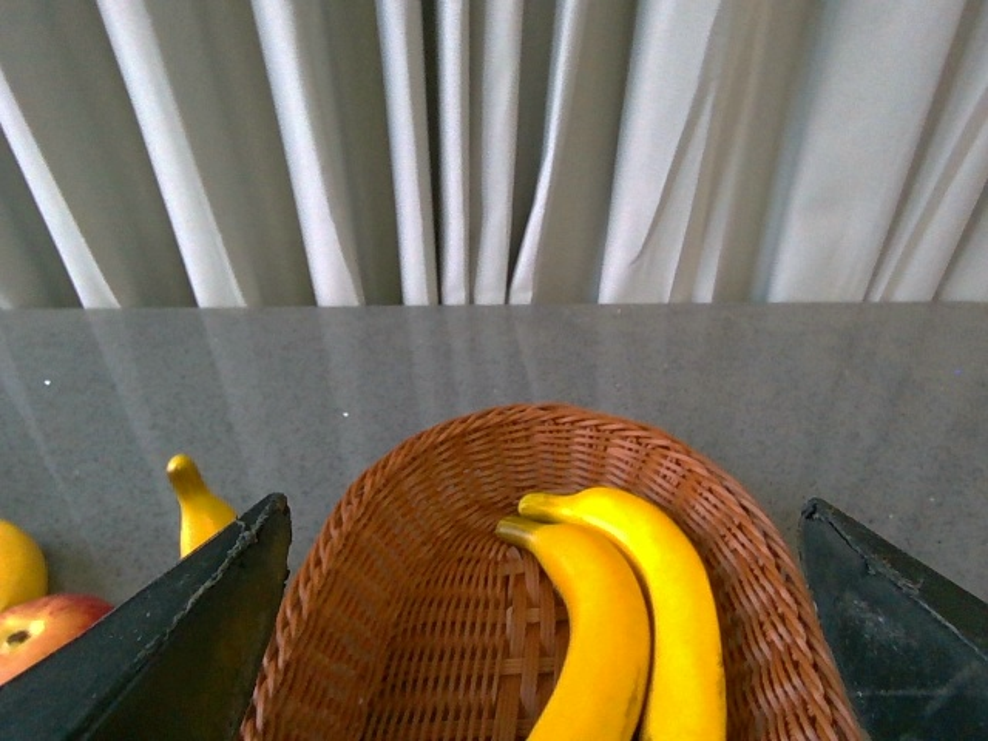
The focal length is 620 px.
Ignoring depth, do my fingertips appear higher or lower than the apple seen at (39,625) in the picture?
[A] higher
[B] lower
[A] higher
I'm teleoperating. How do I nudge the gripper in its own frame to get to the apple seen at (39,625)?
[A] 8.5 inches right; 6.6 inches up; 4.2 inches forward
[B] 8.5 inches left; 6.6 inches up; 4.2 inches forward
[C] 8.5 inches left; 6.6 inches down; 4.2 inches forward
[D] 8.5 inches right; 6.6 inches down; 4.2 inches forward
[C] 8.5 inches left; 6.6 inches down; 4.2 inches forward
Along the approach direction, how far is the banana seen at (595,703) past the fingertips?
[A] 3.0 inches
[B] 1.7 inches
[A] 3.0 inches
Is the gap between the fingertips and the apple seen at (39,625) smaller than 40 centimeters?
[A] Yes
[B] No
[A] Yes
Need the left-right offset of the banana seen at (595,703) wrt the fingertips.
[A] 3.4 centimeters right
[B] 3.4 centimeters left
[A] 3.4 centimeters right
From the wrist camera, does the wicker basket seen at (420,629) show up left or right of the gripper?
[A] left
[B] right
[A] left
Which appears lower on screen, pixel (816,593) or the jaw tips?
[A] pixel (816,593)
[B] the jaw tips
[A] pixel (816,593)
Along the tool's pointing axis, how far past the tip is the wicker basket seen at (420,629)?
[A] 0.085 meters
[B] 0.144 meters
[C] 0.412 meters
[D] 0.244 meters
[B] 0.144 meters
